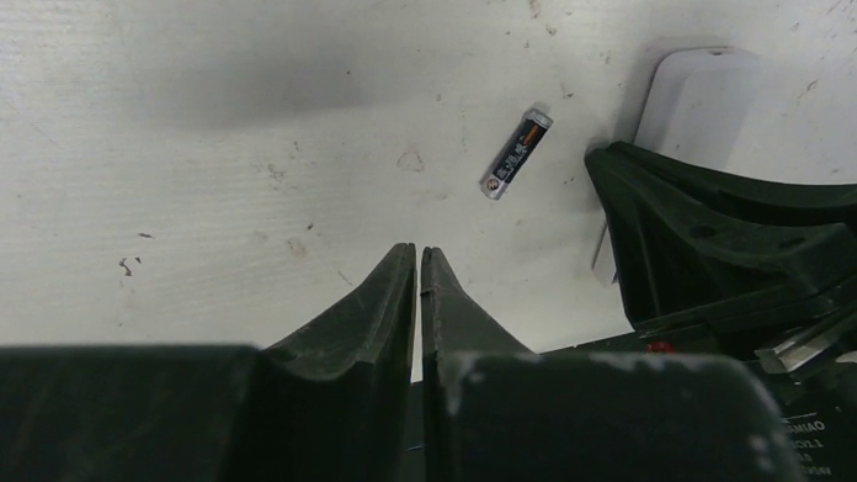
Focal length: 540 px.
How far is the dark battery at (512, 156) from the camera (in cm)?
23.1
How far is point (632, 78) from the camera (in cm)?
23.5
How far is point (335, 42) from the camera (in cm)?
18.0
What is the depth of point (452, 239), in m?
0.250
